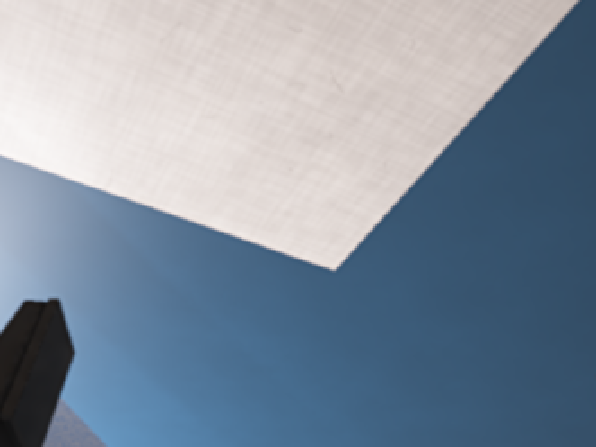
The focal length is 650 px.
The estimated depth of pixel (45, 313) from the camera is one hundred twenty-one millimetres.
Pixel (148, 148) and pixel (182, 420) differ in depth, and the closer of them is pixel (148, 148).
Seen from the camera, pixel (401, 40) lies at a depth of three hundred thirty-nine millimetres.
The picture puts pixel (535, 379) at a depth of five hundred ninety-seven millimetres.
